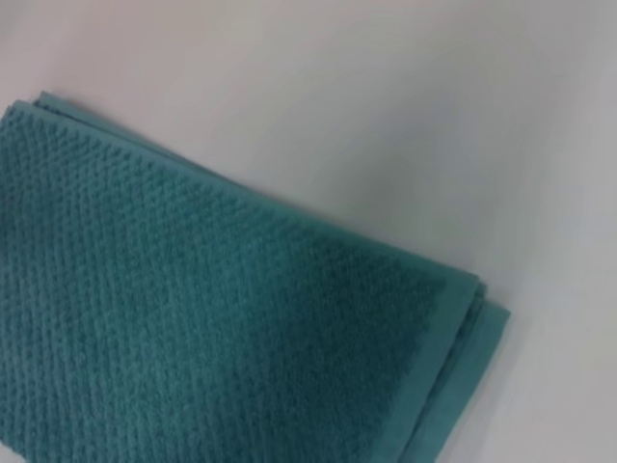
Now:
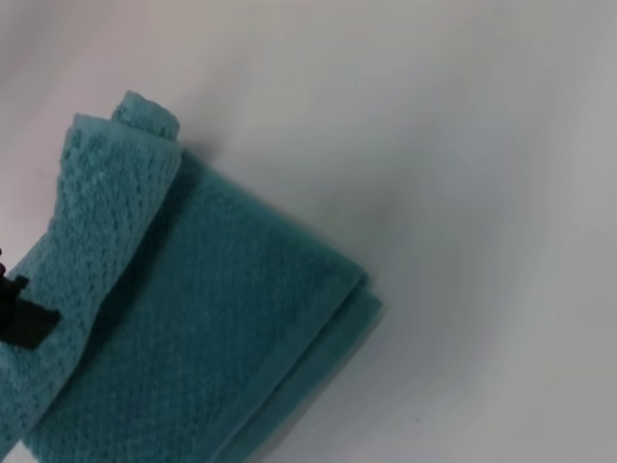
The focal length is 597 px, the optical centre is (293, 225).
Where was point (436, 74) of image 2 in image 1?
[420, 31]
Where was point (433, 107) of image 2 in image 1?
[418, 65]
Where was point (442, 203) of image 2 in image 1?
[428, 162]
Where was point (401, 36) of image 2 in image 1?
out of view
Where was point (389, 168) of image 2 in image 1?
[375, 128]
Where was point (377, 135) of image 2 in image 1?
[362, 95]
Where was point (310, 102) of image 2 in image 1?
[294, 63]
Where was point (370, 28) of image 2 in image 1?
out of view
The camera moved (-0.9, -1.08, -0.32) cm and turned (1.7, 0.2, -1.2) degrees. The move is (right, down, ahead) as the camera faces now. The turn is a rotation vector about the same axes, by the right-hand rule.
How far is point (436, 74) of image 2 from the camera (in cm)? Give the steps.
In image 1: (420, 31)
Lens distortion: small
Without the rotation = (420, 31) rotated by (-1.7, -0.2, 1.2) degrees = (420, 53)
Parallax in y = 53 - 74 = -21 px
Pixels from centre = 53 - 225 = -172 px
Depth = (focal length × move down - pixels from centre × move ahead) / parallax = (597 × (-1.08) - (-172) × (-0.32)) / (-21) = (-644.76 - 55.04) / (-21) = -699.8 / (-21) = 33.3 cm
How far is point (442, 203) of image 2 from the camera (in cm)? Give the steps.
In image 1: (428, 162)
Lens distortion: small
Without the rotation = (428, 162) rotated by (-1.7, -0.2, 1.2) degrees = (427, 183)
Parallax in y = 183 - 203 = -20 px
Pixels from centre = 183 - 225 = -42 px
Depth = (focal length × move down - pixels from centre × move ahead) / parallax = (597 × (-1.08) - (-42) × (-0.32)) / (-20) = (-644.76 - 13.44) / (-20) = -658.2 / (-20) = 32.9 cm
